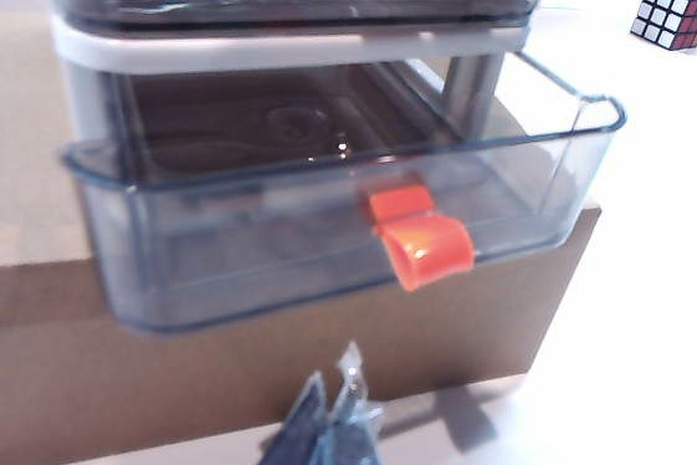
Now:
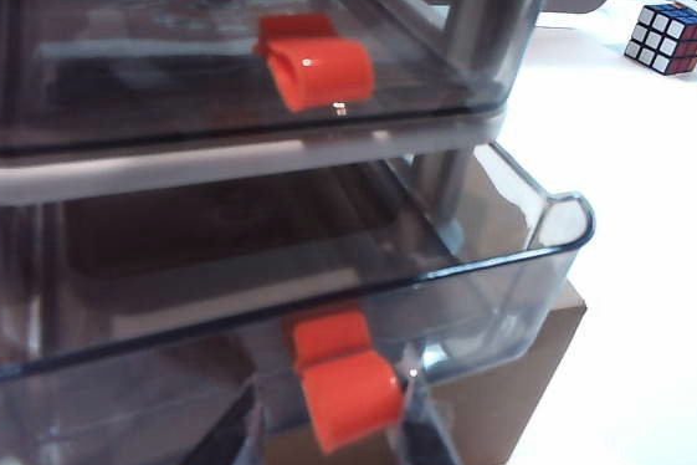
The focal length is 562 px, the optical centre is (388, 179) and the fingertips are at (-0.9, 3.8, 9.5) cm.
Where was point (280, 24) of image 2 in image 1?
out of view
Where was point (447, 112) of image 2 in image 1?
[481, 19]
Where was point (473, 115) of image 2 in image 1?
[503, 23]
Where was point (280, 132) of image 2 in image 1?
[343, 26]
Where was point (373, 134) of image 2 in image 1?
[420, 34]
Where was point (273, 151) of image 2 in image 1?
[339, 43]
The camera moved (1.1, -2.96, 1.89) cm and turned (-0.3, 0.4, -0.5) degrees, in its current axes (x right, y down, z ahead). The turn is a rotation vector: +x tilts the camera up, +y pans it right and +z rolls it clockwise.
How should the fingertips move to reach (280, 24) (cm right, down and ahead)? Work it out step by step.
Match in image 1: out of view, so can't triangulate
Depth ≈ 10.8 cm
Right of the camera = (x - centre x) * depth / focal length = (280 - 388) * 10.8 / 562 = -2.1 cm
Down from the camera = (y - centre y) * depth / focal length = (24 - 179) * 10.8 / 562 = -3.0 cm
From the fingertips = (right, down, depth) - fingertips = (-2.1, -3.0, 10.8) - (-0.9, 3.8, 9.5) = (-1.2, -6.8, 1.3) cm
Would the fingertips close on that exact spot? no
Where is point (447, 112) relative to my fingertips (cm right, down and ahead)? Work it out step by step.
Match in image 1: (481, 19)
Lens distortion: small
Without the rotation = (481, 19) rotated by (0.3, -0.4, 0.5) degrees = (479, 17)
Shift in y = 17 - 112 = -95 px
Pixels from centre = 17 - 179 = -162 px
Depth = (focal length * move down - pixels from centre * move ahead) / shift = (562 * (-2.96) - (-162) * 1.89) / (-95) = (-1663.52 - (-306.18)) / (-95) = -1357.34 / (-95) = 14.3 cm
Right of the camera = (x - centre x) * depth / focal length = (447 - 388) * 14.3 / 562 = 1.5 cm
Down from the camera = (y - centre y) * depth / focal length = (112 - 179) * 14.3 / 562 = -1.7 cm
From the fingertips = (right, down, depth) - fingertips = (1.5, -1.7, 14.3) - (-0.9, 3.8, 9.5) = (2.4, -5.5, 4.8) cm
Would the fingertips close on that exact spot? no
